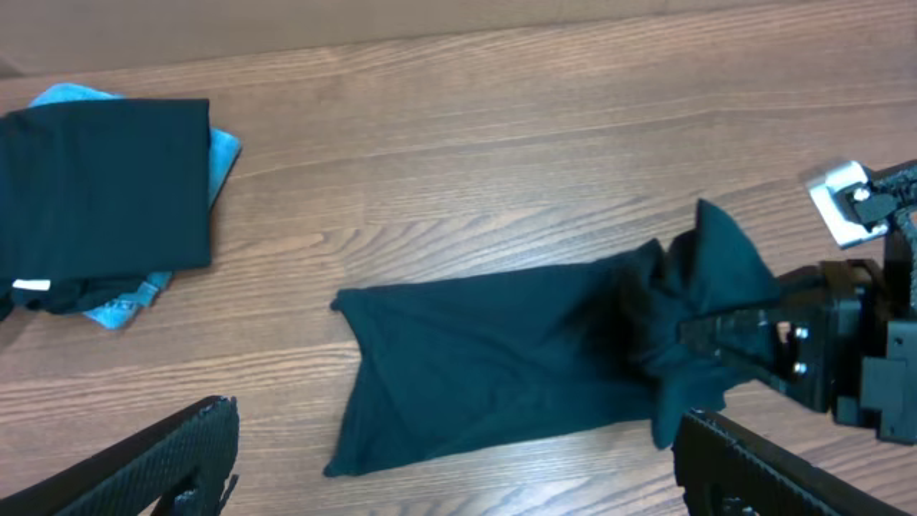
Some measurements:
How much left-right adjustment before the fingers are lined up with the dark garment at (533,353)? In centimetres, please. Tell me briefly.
Best guess: 7.4cm right.

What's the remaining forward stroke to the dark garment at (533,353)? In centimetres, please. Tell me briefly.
The dark garment at (533,353): 31.3cm.

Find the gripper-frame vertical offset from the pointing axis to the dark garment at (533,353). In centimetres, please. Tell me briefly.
Go 22.2cm down.

